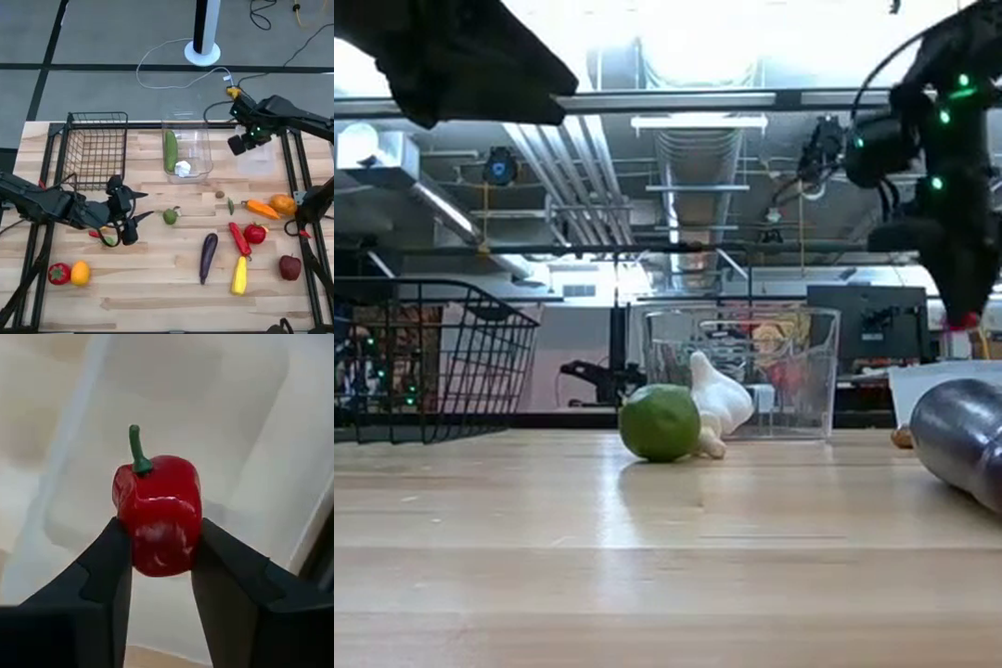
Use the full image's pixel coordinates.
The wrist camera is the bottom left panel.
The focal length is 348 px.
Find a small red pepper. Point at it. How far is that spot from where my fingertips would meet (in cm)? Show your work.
Where the fingertips would meet: at (169, 537), depth ≈ 10.9 cm
Small red pepper: at (158, 513), depth ≈ 8.9 cm
Ahead = object depth − fingertip depth = 8.9 − 10.9 = -2.0 cm
Right of the fingertips ≈ -0.5 cm
Down from the fingertips ≈ -0.9 cm
Distance = √(ahead² + right² + down²) = √((-2.0)² + (-0.5)² + (-0.9)²) = 2.2 cm
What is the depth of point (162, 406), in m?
0.209
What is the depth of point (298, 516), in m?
0.236
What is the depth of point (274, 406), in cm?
21.7
